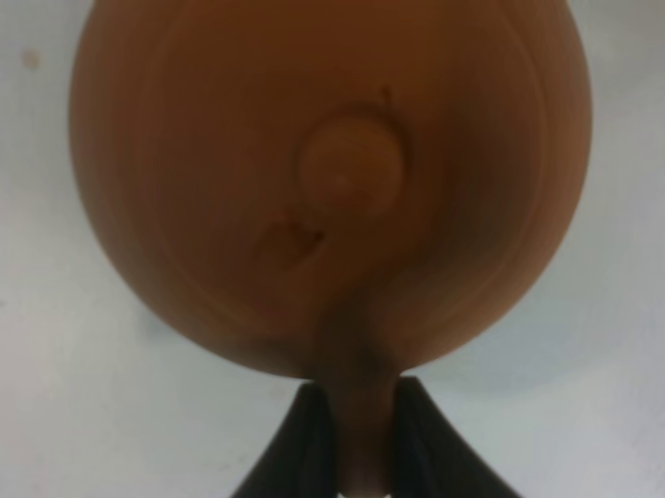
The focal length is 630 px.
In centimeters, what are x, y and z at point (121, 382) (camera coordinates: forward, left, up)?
(16.6, 5.6, -3.5)

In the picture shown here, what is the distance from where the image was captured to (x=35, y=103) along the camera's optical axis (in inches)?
6.06

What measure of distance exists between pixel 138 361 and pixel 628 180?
0.453ft

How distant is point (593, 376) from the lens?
0.586 feet

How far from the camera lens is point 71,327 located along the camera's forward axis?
0.166 metres

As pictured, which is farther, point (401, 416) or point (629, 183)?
point (629, 183)

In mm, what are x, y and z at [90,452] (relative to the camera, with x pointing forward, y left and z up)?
(168, 64, -53)

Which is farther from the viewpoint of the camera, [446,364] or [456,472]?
[446,364]

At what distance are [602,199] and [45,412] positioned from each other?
0.512 feet

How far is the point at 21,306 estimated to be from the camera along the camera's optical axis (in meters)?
0.159

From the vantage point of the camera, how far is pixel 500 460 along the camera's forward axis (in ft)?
0.592

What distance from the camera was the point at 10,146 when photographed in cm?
15.2

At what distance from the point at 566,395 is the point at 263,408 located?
8.5cm

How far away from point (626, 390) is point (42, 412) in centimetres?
15.8

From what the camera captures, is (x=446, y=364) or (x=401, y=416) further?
(x=446, y=364)

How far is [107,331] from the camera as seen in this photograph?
168 mm

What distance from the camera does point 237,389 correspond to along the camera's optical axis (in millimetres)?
175

